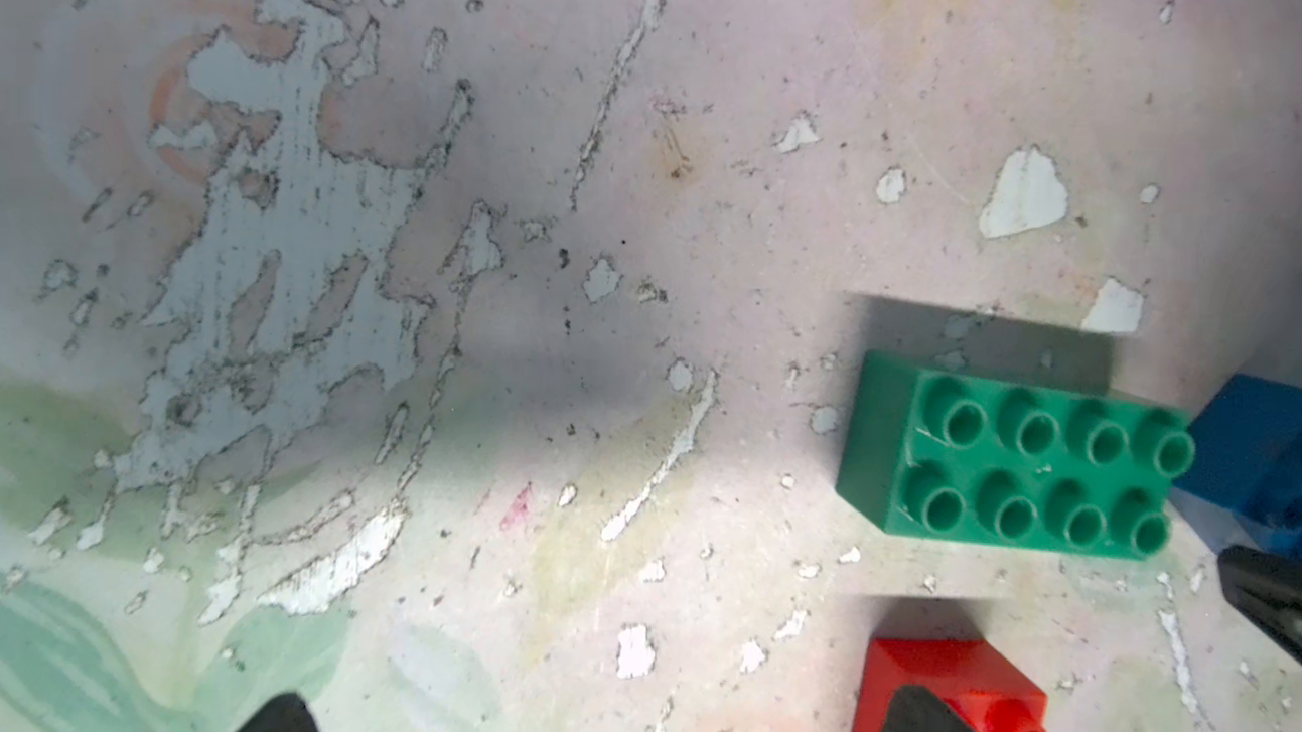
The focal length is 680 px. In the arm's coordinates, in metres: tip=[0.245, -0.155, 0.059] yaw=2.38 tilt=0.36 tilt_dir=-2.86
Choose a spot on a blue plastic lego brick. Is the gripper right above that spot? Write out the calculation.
Blue plastic lego brick: at (1287, 482)
Spot straight below the gripper: (556, 535)
Error right in the image ≈ 0.156 m
Error up in the image ≈ 0.008 m
Image right, in the arm's axes = (cos(yaw), sin(yaw)) = (cos(2.38), sin(2.38)) = (-0.724, 0.690)
Image up, in the arm's axes = (-sin(yaw), cos(yaw)) = (-0.690, -0.724)
Move = error right * image right + error up * image up = 0.156 * (-0.724, 0.690) + 0.008 * (-0.690, -0.724) = (-0.118, 0.102) m
New position = tip + move = (0.245, -0.155) + (-0.118, 0.102) = (0.127, -0.053) m
Length of the move = sqrt((-0.118)^2 + 0.102^2) = 0.156 m
Lined up (within 0.02 m)? 0.156 >= 0.02, so no
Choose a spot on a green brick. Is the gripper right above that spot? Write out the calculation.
Green brick: at (972, 461)
Spot straight below the gripper: (556, 535)
Error right in the image ≈ 0.079 m
Error up in the image ≈ 0.017 m
Image right, in the arm's axes = (cos(yaw), sin(yaw)) = (cos(2.38), sin(2.38)) = (-0.724, 0.690)
Image up, in the arm's axes = (-sin(yaw), cos(yaw)) = (-0.690, -0.724)
Move = error right * image right + error up * image up = 0.079 * (-0.724, 0.690) + 0.017 * (-0.690, -0.724) = (-0.069, 0.042) m
New position = tip + move = (0.245, -0.155) + (-0.069, 0.042) = (0.176, -0.113) m
Length of the move = sqrt((-0.069)^2 + 0.042^2) = 0.081 m
Lined up (within 0.02 m)? 0.081 >= 0.02, so no
